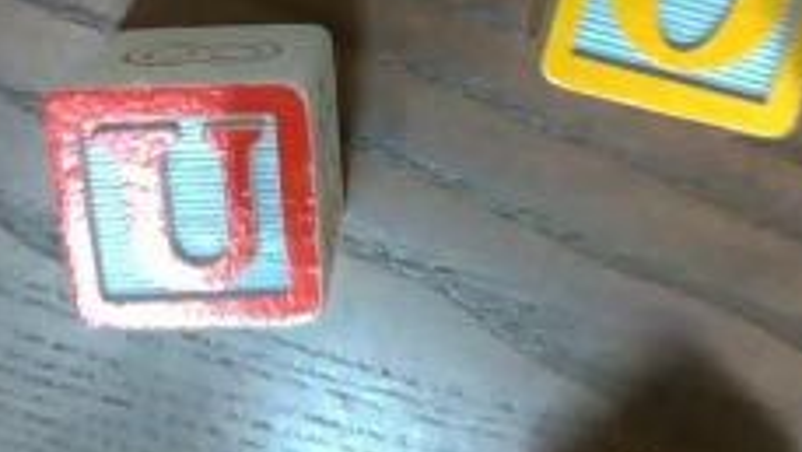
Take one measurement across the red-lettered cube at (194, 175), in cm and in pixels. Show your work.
Physical span ≈ 3.7 cm
Endpoints: (190, 28), (199, 322)
Span in pixels = √((199 - 190)² + (322 - 28)²) = 294 px
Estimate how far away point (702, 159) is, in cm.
16.0
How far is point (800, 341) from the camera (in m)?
0.17
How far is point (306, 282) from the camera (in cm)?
13.4
